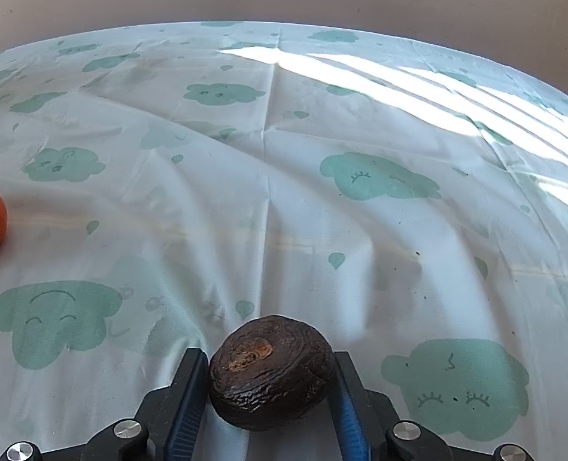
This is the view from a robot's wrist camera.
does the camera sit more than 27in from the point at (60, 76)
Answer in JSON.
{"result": false}

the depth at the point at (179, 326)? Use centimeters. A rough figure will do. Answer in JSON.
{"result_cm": 13}

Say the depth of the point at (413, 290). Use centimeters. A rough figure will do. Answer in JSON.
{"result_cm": 15}

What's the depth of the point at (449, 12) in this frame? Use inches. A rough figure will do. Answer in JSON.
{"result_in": 23}

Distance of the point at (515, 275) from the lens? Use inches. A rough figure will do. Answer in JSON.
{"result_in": 6}

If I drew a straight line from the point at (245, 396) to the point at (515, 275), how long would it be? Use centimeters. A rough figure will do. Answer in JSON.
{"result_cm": 15}

